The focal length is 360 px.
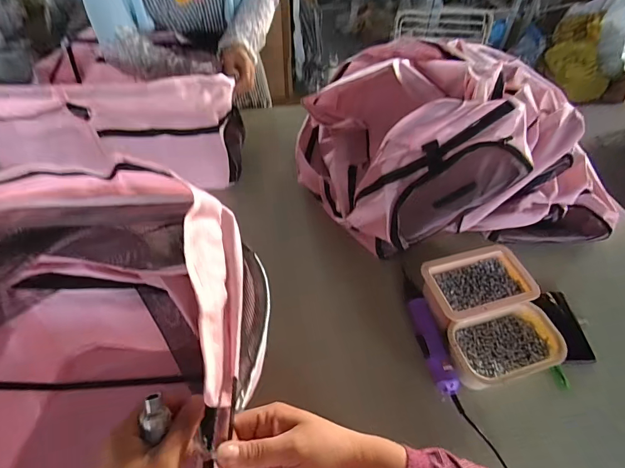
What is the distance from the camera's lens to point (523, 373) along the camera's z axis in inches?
24.24

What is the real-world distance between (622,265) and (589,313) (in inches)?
7.37

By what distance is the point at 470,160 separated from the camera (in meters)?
0.705

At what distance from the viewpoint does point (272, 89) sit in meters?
2.778

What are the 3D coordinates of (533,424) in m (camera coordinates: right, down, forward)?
(0.401, 0.345, 0.610)

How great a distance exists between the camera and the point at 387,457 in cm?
30.6

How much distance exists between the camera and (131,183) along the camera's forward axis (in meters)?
0.465

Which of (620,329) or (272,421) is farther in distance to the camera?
(620,329)

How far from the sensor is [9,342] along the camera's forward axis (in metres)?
0.533

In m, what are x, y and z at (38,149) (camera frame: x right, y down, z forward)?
(-0.589, -0.179, 0.847)

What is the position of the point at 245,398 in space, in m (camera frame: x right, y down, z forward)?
(-0.065, 0.163, 0.354)

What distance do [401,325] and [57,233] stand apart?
1.900 ft

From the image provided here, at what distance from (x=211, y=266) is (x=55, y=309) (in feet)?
1.243

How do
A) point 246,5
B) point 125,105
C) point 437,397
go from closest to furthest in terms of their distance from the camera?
point 437,397 → point 125,105 → point 246,5

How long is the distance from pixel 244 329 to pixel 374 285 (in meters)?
0.413

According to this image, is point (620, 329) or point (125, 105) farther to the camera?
point (620, 329)

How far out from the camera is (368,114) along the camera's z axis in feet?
3.340

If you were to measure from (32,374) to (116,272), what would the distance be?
25.9 cm

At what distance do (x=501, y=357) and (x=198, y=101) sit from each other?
2.621 ft

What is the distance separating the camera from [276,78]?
274.5 cm

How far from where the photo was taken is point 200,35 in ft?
3.515

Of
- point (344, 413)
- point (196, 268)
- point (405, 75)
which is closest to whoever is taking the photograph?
point (196, 268)

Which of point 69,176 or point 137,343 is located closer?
point 69,176
